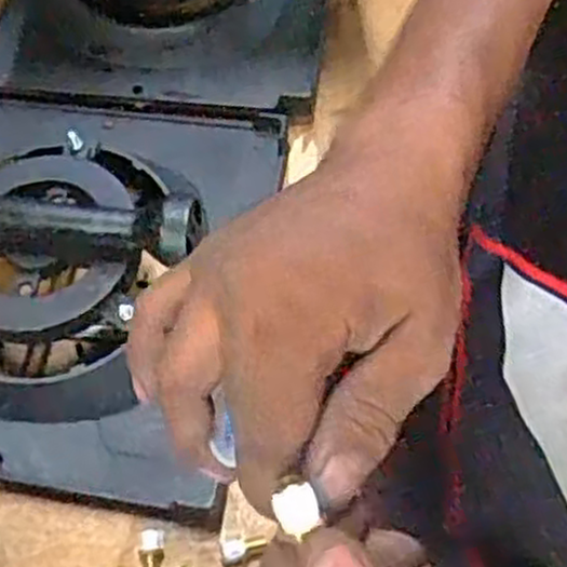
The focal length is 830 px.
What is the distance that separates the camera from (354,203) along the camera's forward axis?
28.0cm

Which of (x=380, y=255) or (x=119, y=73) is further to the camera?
(x=119, y=73)

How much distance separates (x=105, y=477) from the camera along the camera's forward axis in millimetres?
546

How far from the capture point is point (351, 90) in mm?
692

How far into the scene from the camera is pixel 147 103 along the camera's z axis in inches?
27.04

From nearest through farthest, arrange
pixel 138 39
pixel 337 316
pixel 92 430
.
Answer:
pixel 337 316
pixel 92 430
pixel 138 39

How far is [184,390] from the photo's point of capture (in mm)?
286

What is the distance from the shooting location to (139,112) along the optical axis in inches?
27.03

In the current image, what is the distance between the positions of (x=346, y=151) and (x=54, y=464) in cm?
34.4

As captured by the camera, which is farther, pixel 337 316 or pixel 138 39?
pixel 138 39

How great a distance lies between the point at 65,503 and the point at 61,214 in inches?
7.28

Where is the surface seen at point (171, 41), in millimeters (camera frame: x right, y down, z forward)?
(-95, -205, 685)

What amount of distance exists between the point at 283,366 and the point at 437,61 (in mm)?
150

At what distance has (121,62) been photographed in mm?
690

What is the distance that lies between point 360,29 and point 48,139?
0.284m

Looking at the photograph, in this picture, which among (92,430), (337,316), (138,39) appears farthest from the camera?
(138,39)

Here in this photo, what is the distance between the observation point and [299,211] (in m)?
0.277

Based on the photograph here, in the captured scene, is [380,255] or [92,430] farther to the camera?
[92,430]

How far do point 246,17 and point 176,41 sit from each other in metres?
0.064

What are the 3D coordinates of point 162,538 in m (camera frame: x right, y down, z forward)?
(-0.075, 0.154, 0.536)

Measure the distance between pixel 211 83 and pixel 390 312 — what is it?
18.35 inches

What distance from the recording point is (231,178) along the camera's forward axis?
646mm

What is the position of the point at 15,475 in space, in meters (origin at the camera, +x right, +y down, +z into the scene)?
(-0.173, 0.122, 0.552)
